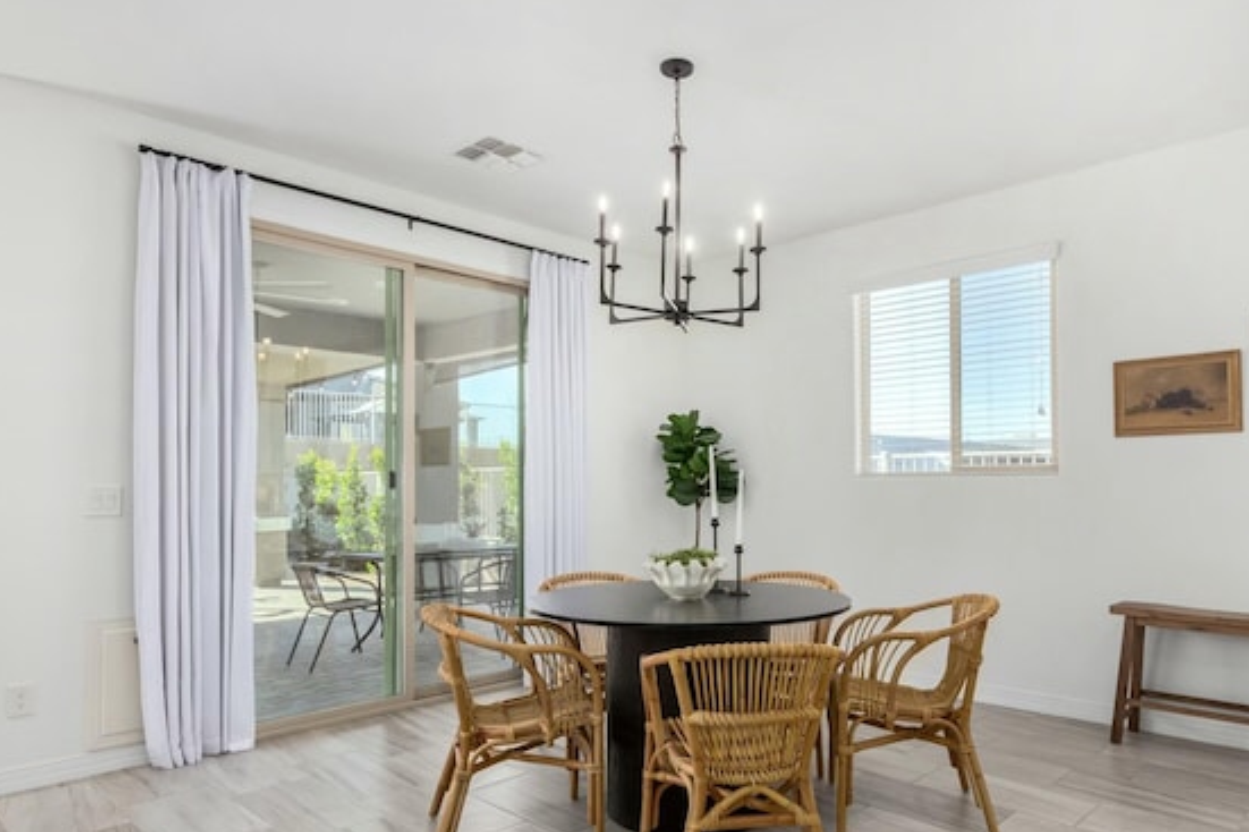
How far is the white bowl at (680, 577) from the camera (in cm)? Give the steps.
Opposite edges: (647, 568), (723, 568)
Actual size ≈ 28.0 cm
Apparent size = 723 - 647 = 76 px
Focal length ≈ 820 px
Depth = focal length · actual size / apparent size = 820 · 28.0 / 76 = 302.1 cm
